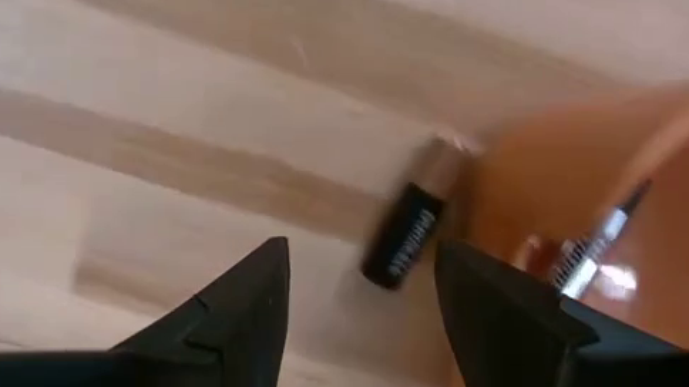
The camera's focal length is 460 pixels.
(1) Find the distance between the spot at (137, 279) and the camera.
a. 146 mm
b. 244 mm
Solution: a.
(2) hey which is further back, the spot at (367, 105) or the spot at (531, 298)
a. the spot at (531, 298)
b. the spot at (367, 105)
Solution: b.
(3) Judging by depth only, is the spot at (507, 168) nearer to the viewer than the spot at (625, 292)?
a. No
b. Yes
Solution: b.
(4) For this image, is the spot at (39, 181) less than 90 mm away from the camera?
a. No
b. Yes
Solution: a.
(5) Please tell me the depth of the spot at (362, 272) as seen from the camera.
a. 76 mm
b. 40 mm
c. 148 mm
d. 20 mm
Solution: c.
